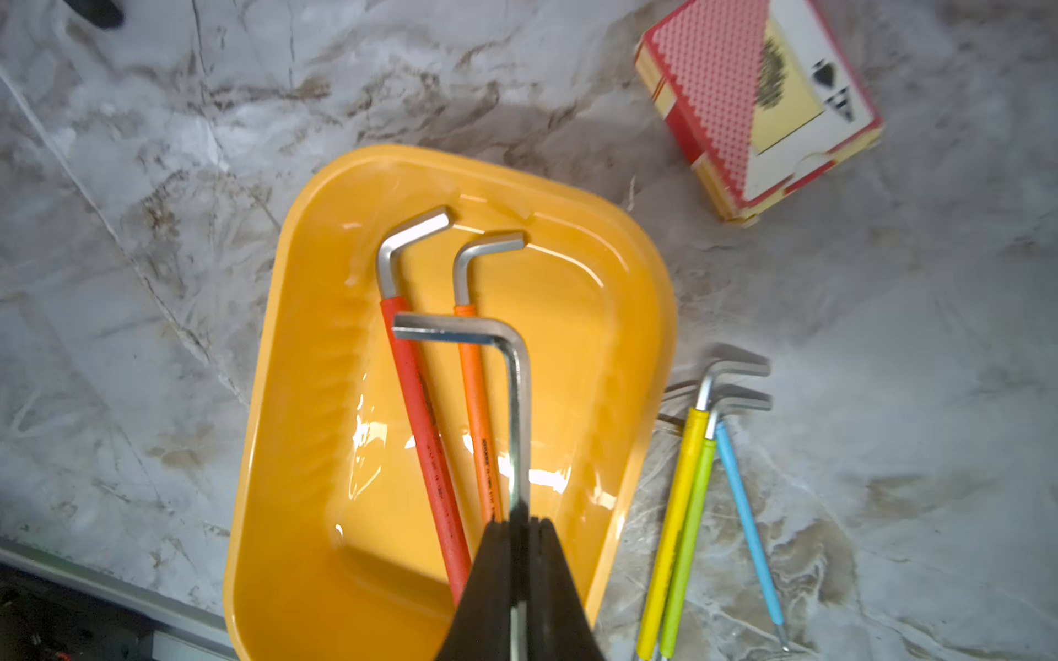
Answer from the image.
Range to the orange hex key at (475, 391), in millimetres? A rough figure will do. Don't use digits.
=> Two hundred seven millimetres
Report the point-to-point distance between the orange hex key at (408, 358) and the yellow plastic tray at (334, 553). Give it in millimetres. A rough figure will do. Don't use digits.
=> One hundred twenty-six millimetres
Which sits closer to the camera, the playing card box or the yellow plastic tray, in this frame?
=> The playing card box
